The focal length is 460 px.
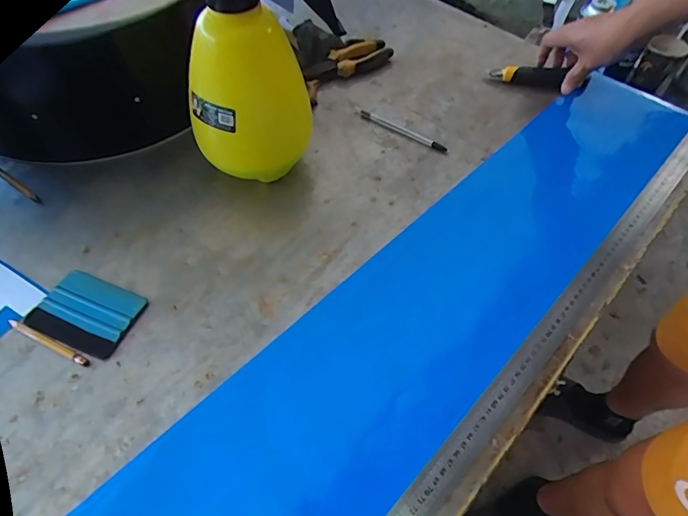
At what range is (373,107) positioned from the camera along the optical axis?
26.48 inches

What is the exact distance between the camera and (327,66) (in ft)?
2.292

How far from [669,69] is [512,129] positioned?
60.5 cm

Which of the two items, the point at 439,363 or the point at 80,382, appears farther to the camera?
the point at 439,363

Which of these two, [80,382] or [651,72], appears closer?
[80,382]

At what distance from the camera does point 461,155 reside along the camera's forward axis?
614 millimetres

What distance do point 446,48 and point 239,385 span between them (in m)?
0.637

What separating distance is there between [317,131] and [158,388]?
38.4 cm

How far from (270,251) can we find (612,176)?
2.135 ft

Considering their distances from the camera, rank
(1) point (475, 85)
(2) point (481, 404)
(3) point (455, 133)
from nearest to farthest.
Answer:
(2) point (481, 404) < (3) point (455, 133) < (1) point (475, 85)

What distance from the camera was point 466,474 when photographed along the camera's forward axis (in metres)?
0.388

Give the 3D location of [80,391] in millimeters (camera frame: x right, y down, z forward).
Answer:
(-242, 123, 418)

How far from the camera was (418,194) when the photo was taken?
569 mm

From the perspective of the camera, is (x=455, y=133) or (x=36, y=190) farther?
(x=455, y=133)

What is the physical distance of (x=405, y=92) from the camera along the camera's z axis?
694mm

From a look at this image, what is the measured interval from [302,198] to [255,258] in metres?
0.100

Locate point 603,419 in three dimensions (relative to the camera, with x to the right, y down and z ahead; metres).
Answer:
(0.592, 0.369, 1.039)

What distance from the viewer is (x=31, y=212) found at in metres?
0.540

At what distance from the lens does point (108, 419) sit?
15.94 inches

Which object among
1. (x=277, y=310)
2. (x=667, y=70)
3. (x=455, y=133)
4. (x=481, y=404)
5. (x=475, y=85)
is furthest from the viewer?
(x=667, y=70)

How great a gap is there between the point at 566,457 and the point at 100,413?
40.06 inches

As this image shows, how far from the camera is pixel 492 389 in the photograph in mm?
427

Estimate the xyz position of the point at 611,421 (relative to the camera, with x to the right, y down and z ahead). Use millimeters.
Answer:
(609, 373, 1035)
